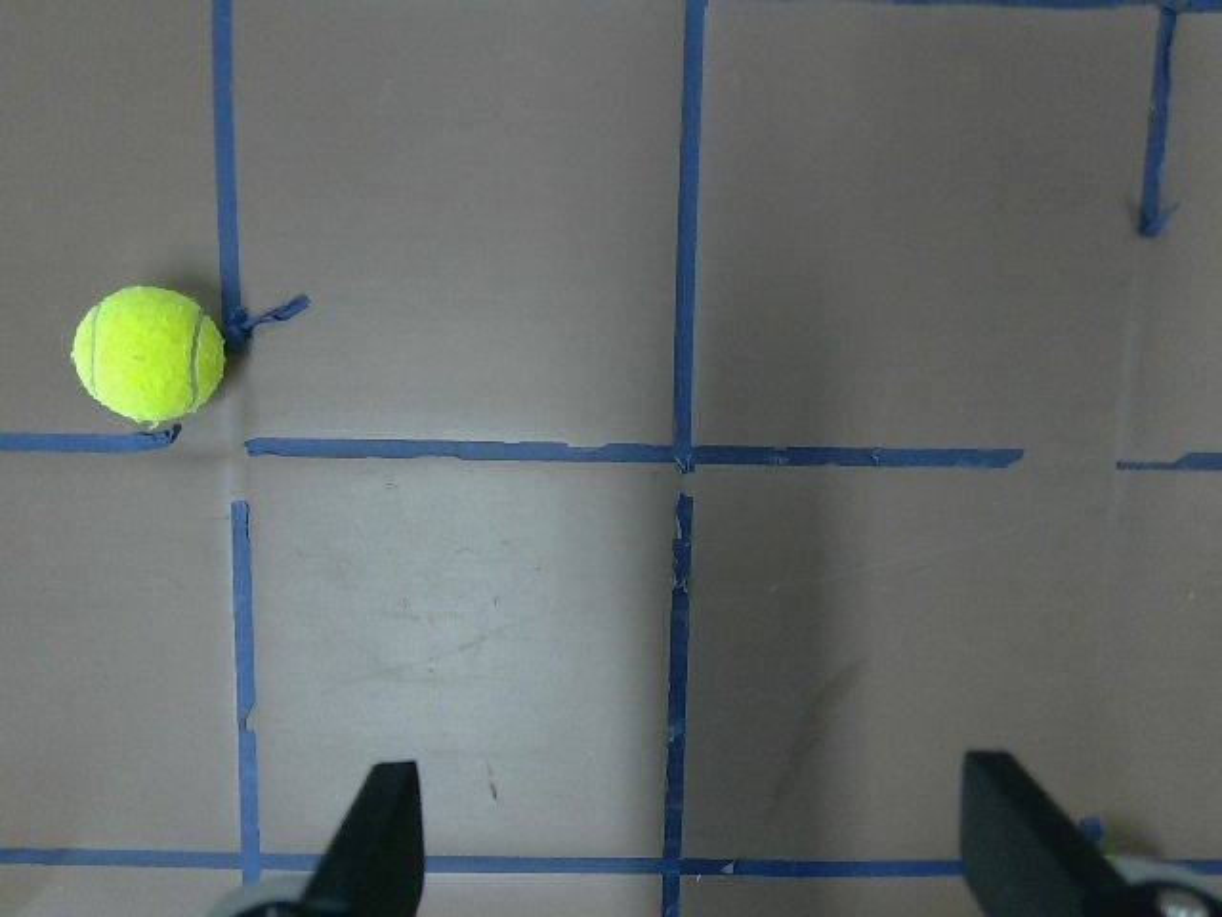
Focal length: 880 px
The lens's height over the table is 476 mm.
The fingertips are 325 mm off the table.
